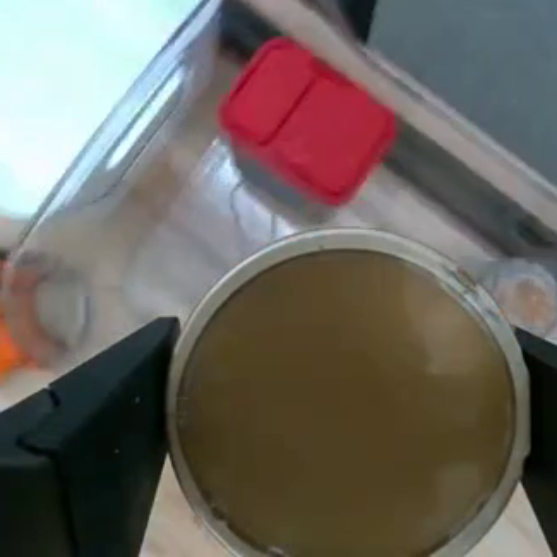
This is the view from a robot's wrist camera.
Give me the fingertip distance to the round brown-topped jar. No need to be exact.
=> 1 inch
